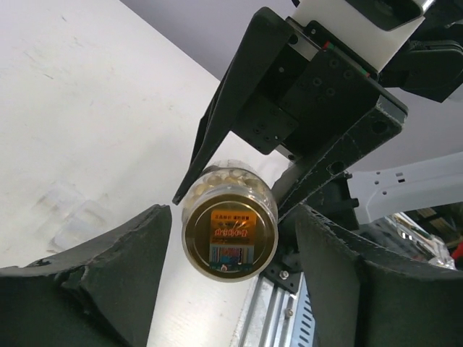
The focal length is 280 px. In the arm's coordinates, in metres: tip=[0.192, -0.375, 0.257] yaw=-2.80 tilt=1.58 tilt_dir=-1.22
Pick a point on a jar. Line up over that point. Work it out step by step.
Jar: pixel (230, 211)
Where the gripper would land: (232, 210)
Offset right in the image ≈ -0.016 m
Offset up in the image ≈ -0.020 m
Image right, in the arm's axes = (cos(yaw), sin(yaw)) = (cos(-2.80), sin(-2.80)) = (-0.942, -0.335)
Image up, in the arm's axes = (-sin(yaw), cos(yaw)) = (0.335, -0.942)
Move = offset right × image right + offset up × image up = -0.016 × (-0.942, -0.335) + (-0.020) × (0.335, -0.942) = (0.008, 0.024) m
Target = tip + move = (0.192, -0.375) + (0.008, 0.024) = (0.200, -0.351) m
Length of the move = √(0.008² + 0.024²) = 0.025 m
Lined up before the move (within 0.02 m)? 0.025 ≥ 0.02, so no
